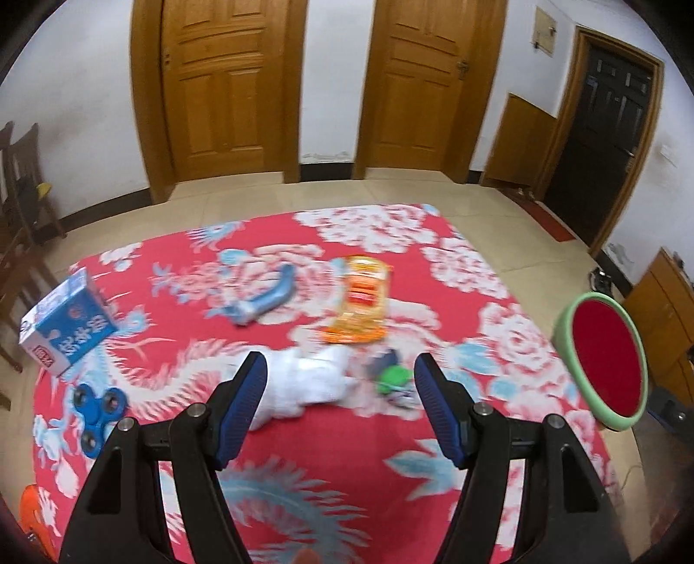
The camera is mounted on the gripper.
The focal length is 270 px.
1. Distance of pixel (328, 225) from the lens (cm)?
33.3 cm
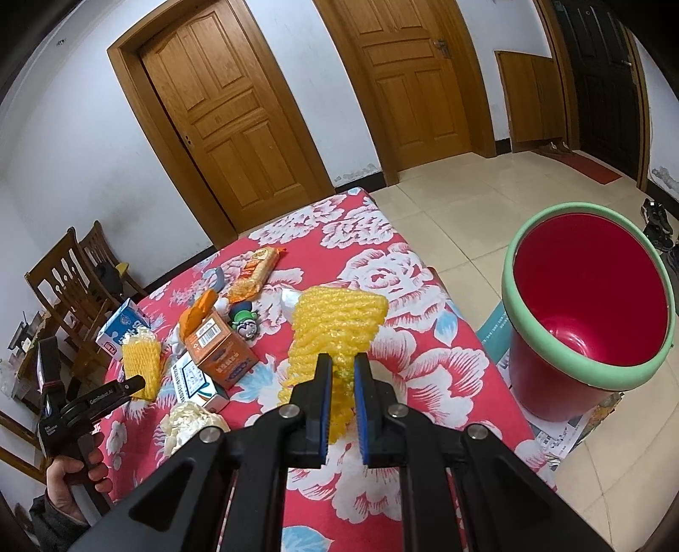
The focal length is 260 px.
2. Distance of pixel (300, 275) from the lens (cm)?
30.8 cm
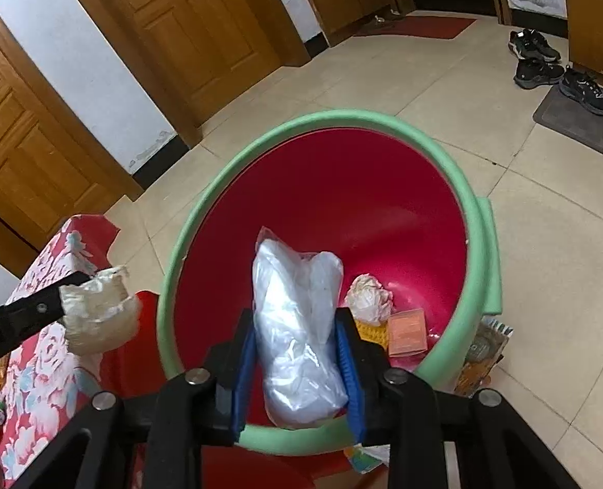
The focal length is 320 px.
3. Distance of pixel (101, 46) from the lens (cm)?
110.6 cm
